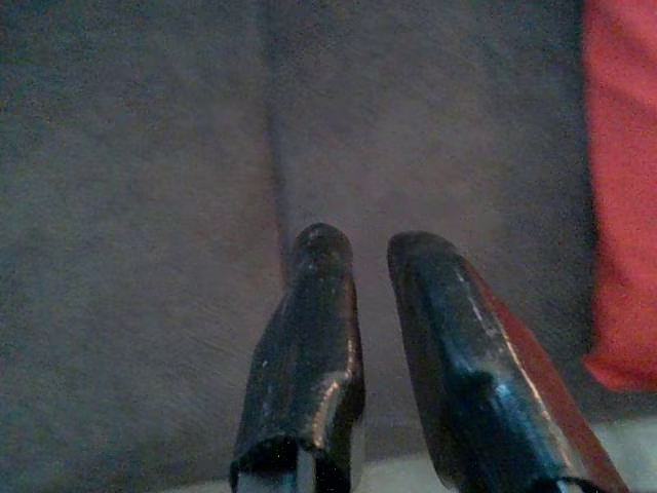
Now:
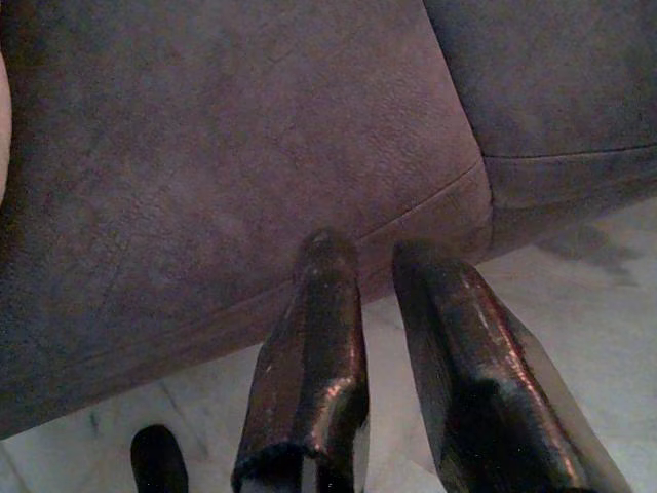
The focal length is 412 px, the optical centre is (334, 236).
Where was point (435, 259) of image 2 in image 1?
on the gripper
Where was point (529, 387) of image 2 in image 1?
on the gripper
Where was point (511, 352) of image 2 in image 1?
on the gripper
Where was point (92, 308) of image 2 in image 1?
out of view
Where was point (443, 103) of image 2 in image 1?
hidden
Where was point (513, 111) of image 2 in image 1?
hidden
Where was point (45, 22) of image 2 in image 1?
out of view
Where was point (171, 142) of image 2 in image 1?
out of view
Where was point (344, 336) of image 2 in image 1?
on the gripper
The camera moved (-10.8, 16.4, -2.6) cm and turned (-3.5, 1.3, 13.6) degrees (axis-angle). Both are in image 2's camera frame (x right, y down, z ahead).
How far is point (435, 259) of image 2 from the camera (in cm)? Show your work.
Match in image 1: it moves with the camera, so can't triangulate
Estimated depth ≈ 7.8 cm
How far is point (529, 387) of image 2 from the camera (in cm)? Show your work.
Match in image 1: it moves with the camera, so can't triangulate
Estimated depth ≈ 5.7 cm
